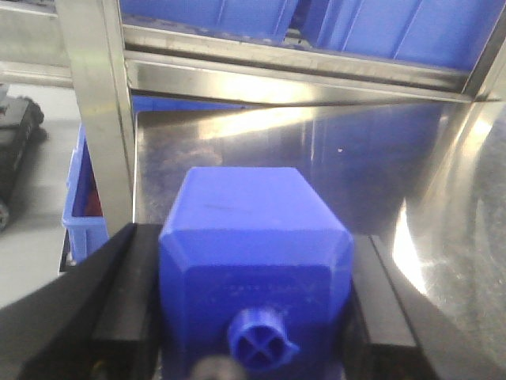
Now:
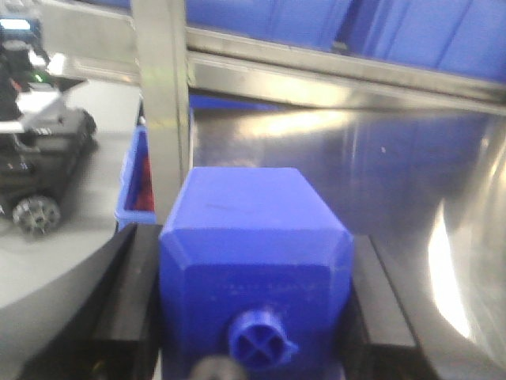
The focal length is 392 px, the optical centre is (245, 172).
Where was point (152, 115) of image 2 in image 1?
[91, 121]
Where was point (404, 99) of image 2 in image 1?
[360, 91]
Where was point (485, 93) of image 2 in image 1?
[440, 80]
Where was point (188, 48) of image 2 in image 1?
[127, 47]
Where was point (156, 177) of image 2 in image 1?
[102, 186]
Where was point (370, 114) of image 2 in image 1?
[326, 109]
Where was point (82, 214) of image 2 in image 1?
[33, 212]
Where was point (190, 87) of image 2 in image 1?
[131, 89]
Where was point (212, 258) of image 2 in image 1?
moved
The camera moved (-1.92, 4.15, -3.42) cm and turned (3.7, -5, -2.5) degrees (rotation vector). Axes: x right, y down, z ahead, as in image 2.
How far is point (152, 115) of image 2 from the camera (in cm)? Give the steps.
Same point in image 1: (91, 121)
Lens distortion: small
With the camera's turn undone = (91, 121) rotated by (-3.7, 5, 2.5) degrees = (132, 142)
Parallax in y = 142 − 115 = 27 px
Pixels from centre = 142 − 172 = -30 px
Depth = (focal length × move down − pixels from centre × move ahead) / parallax = (392 × 4.15 − (-30) × (-3.42)) / 27 = (1626.8 − 102.6) / 27 = 1524.2 / 27 = 56.5 cm
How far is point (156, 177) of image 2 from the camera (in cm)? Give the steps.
Same point in image 1: (102, 186)
Lens distortion: small
With the camera's turn undone = (102, 186) rotated by (-3.7, 5, 2.5) degrees = (138, 205)
Parallax in y = 205 − 177 = 28 px
Pixels from centre = 205 − 172 = 33 px
Depth = (focal length × move down − pixels from centre × move ahead) / parallax = (392 × 4.15 − 33 × (-3.42)) / 28 = (1626.8 − (-112.86)) / 28 = 1739.66 / 28 = 62.1 cm
